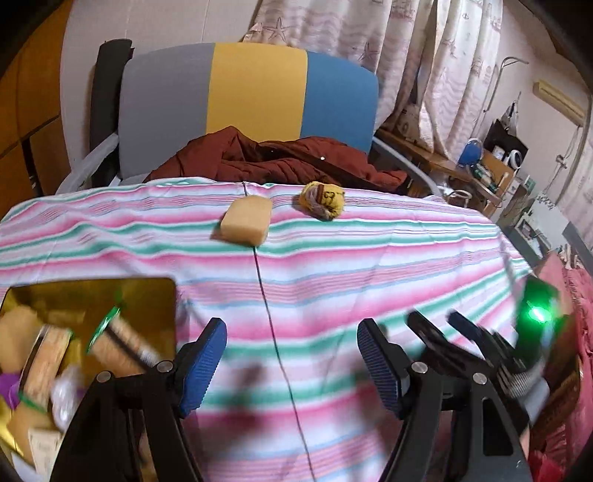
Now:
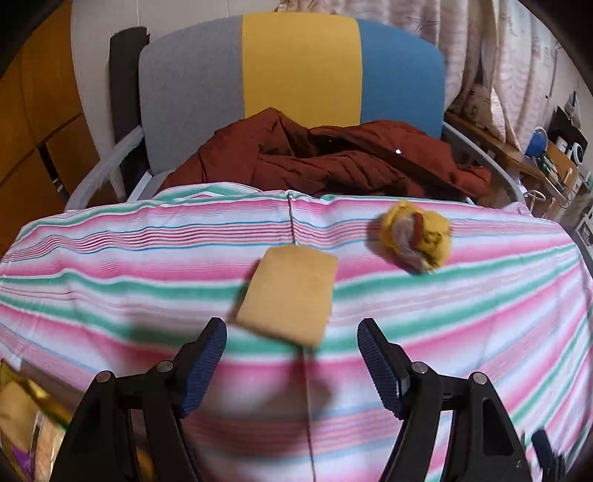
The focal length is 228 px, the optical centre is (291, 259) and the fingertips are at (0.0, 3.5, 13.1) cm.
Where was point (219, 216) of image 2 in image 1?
[199, 191]
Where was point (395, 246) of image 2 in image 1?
[308, 203]
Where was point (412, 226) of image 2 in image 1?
[316, 190]
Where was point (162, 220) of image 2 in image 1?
[159, 193]
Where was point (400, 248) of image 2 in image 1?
[310, 203]
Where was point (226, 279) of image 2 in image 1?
[207, 220]
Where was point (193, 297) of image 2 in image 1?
[187, 229]
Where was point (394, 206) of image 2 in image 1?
[309, 184]
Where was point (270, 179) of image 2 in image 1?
[229, 176]
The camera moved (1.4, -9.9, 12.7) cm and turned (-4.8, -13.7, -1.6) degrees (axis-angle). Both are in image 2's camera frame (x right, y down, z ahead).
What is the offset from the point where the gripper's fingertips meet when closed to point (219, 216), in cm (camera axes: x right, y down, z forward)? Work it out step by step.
Match in image 1: (199, 191)
Lens distortion: too large to triangulate
Depth ≈ 23.7 cm
Right of the camera ≈ -7.8 cm
Down from the camera ≈ -4.7 cm
From the fingertips = (right, down, depth) - fingertips = (-7.8, -4.7, 23.7) - (0.0, 3.5, 13.1) = (-7.8, -8.2, 10.6) cm
Between the fingers? no
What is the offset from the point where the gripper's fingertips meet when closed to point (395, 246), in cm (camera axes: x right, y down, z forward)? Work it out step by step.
Match in image 1: (308, 203)
Lens distortion: small
Corrected for the turn = (308, 203) rotated by (4.8, 13.7, 1.6) degrees = (368, 180)
Disparity in y = 180 - 246 = -66 px
Pixels from centre = 180 - 259 = -79 px
Depth = (focal length × move down - pixels from centre × move ahead) / disparity = (228 × (-9.9) - (-79) × 12.7) / (-66) = (-2257.2 - (-1003.3)) / (-66) = -1253.9 / (-66) = 19.0 cm
Right of the camera ≈ 9.4 cm
Down from the camera ≈ -1.2 cm
From the fingertips = (right, down, depth) - fingertips = (9.4, -1.2, 19.0) - (0.0, 3.5, 13.1) = (9.4, -4.7, 5.9) cm
Between the fingers? no
